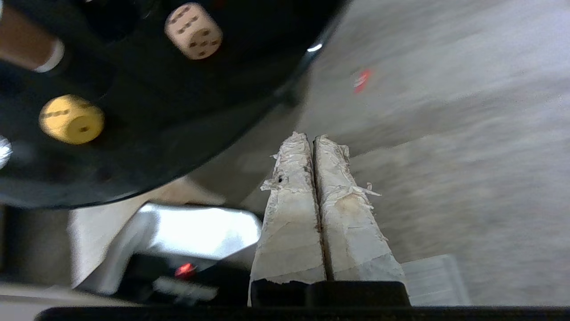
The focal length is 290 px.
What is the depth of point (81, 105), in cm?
39.3
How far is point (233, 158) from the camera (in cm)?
84.6
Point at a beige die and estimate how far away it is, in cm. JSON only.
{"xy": [193, 30], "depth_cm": 34.9}
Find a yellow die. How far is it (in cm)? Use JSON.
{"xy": [71, 118], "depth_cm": 37.6}
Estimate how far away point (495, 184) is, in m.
0.639
